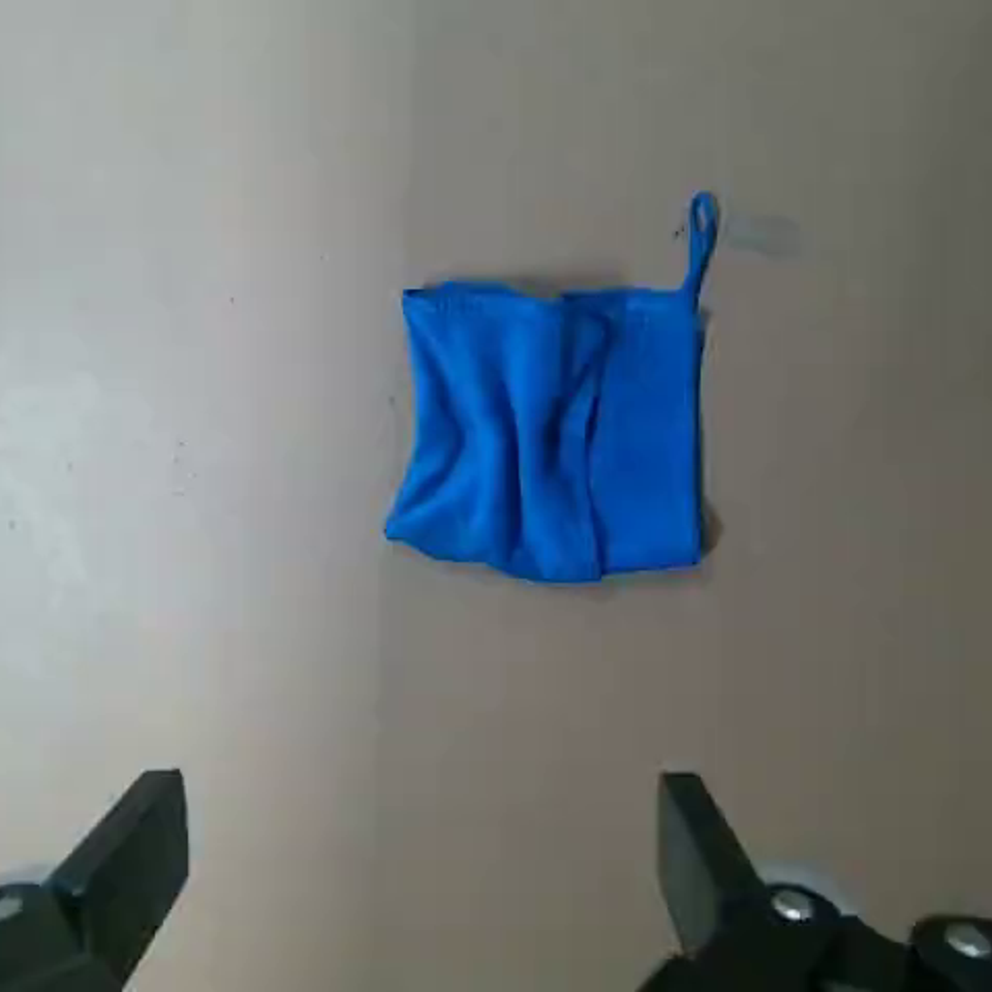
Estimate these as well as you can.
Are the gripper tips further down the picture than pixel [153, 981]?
No.
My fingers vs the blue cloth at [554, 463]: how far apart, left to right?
Best guess: 5.0 centimeters right.
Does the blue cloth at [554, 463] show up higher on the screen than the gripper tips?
Yes.
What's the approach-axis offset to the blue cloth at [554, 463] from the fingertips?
Approximately 25.7 centimeters.
